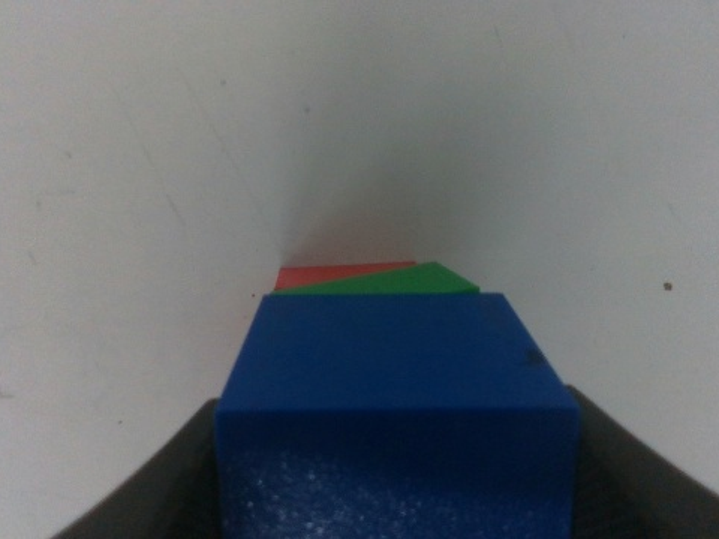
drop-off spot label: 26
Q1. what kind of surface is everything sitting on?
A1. it's a plain white or light grey surface with some scratches and specks.

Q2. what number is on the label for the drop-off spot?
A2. the drop-off spot is labelled 26.

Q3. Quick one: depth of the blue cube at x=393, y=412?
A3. approximately 3.9 inches

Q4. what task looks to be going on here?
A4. it looks like coloured blocks are being stacked or picked up.

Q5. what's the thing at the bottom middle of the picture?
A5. a blue block

